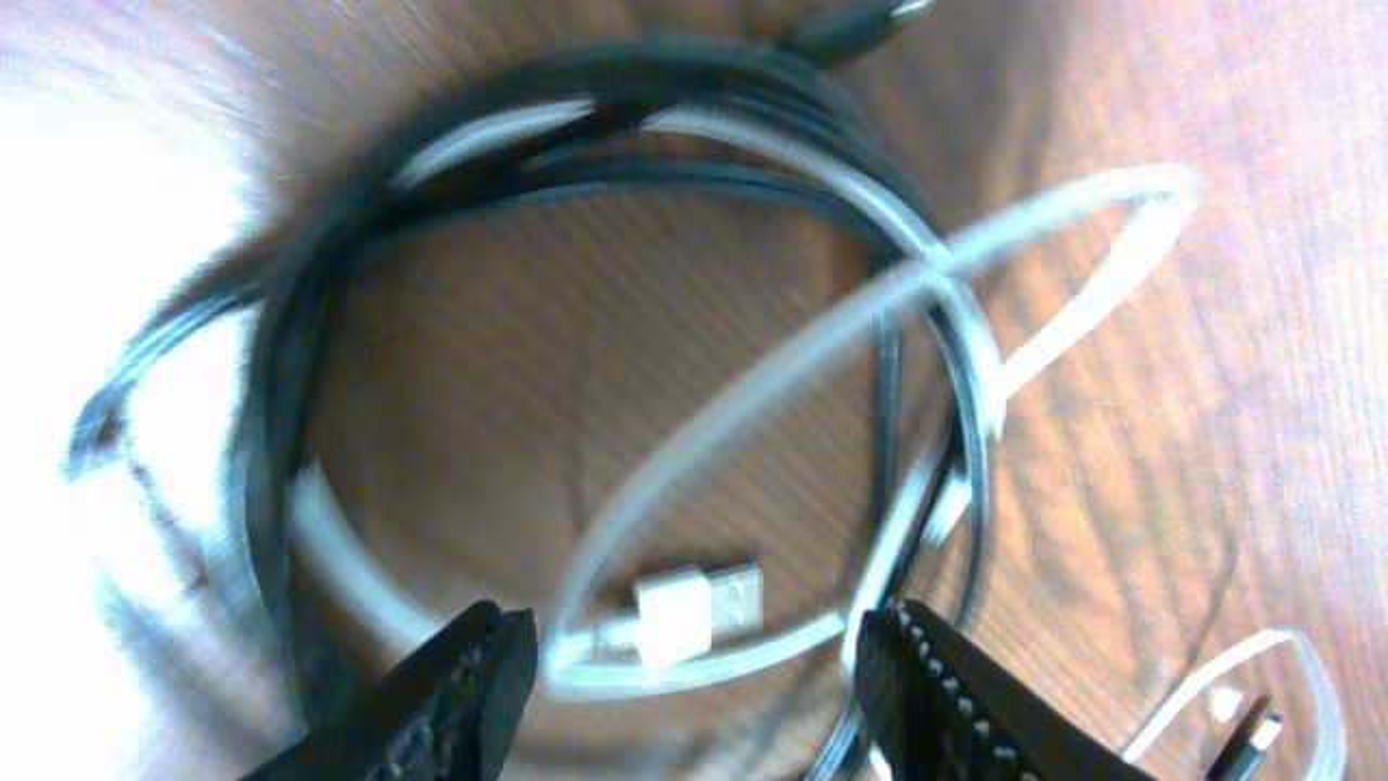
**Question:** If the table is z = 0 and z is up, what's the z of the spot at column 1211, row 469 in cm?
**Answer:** 0.0

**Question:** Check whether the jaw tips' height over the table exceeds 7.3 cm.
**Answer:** nope

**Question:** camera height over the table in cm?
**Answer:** 10.5

